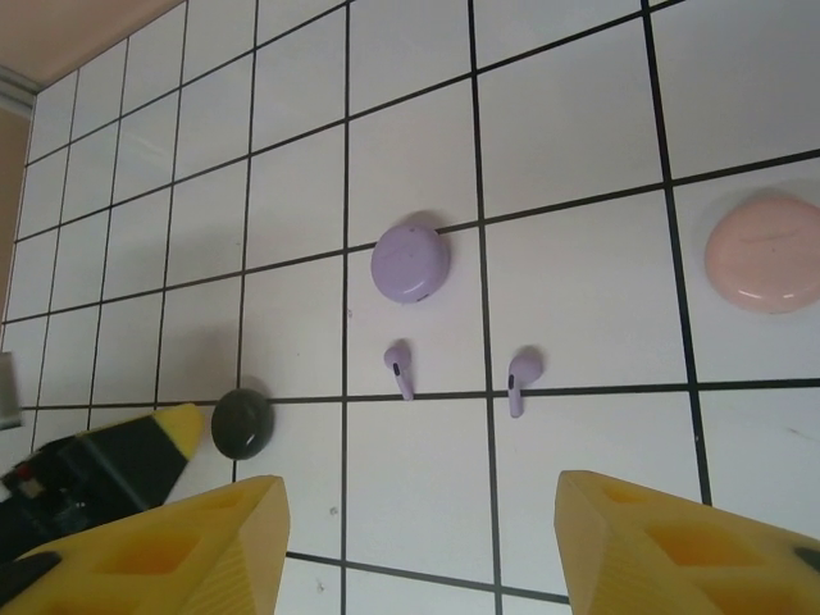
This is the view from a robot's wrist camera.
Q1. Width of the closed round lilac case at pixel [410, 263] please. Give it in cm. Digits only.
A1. 4.8

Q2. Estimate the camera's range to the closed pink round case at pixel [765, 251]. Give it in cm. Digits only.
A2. 21.0

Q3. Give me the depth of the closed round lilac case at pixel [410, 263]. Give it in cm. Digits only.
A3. 29.7

